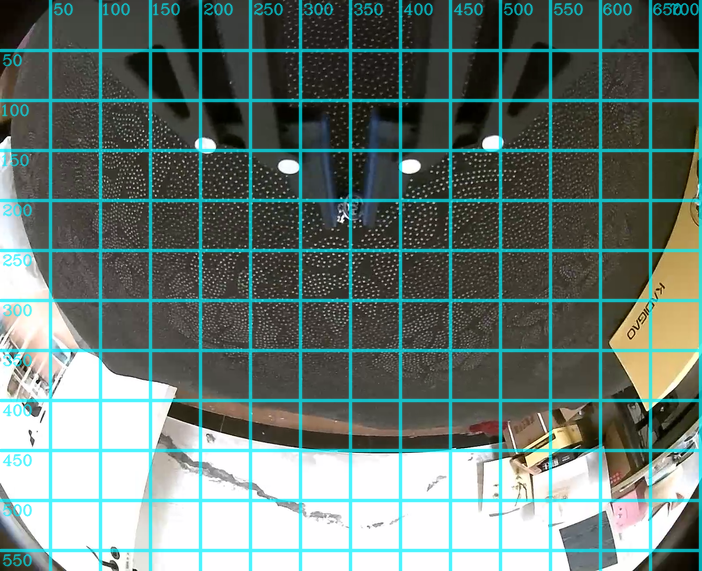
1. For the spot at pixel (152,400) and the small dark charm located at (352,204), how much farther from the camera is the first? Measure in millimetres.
607 mm
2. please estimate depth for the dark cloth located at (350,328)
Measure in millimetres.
176 mm
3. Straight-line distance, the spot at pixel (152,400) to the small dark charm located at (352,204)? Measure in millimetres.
1067 mm
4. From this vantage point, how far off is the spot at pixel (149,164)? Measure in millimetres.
107 mm
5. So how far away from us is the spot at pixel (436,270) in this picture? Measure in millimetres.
149 mm
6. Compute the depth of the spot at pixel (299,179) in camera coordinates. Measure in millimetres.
90 mm
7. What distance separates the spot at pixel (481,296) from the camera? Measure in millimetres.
161 mm
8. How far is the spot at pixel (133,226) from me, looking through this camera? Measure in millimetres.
128 mm
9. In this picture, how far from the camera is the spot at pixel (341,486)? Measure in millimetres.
1059 mm
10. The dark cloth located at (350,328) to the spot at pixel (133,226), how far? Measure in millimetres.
161 mm
